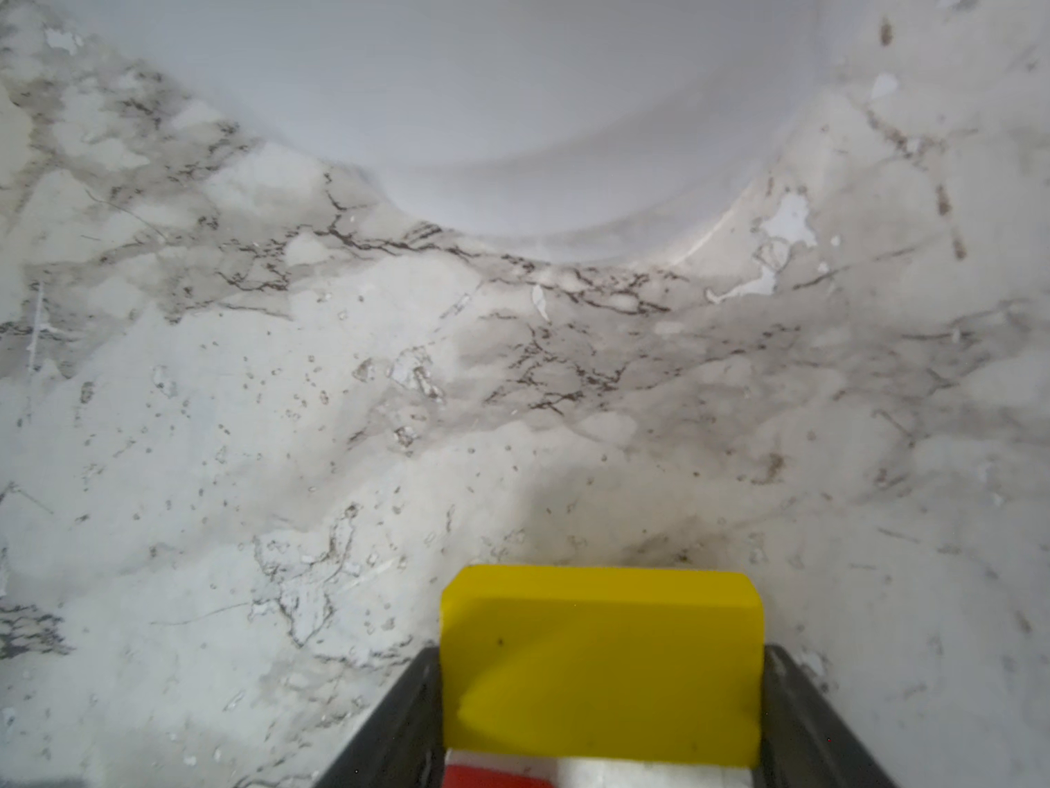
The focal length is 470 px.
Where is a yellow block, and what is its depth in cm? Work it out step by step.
Position in the image: (593, 662)
Edge pixels: (440, 658), (761, 670)
Size in pixels = sqrt((761 - 440)^2 + (670 - 658)^2) = 321 px
Real size ≈ 5.9 cm
Depth = focal length * real size / size in pixels = 470 * 5.9 / 321 = 8.6 cm
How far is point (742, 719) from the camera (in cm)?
8.5
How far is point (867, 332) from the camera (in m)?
0.103
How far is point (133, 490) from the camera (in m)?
0.144
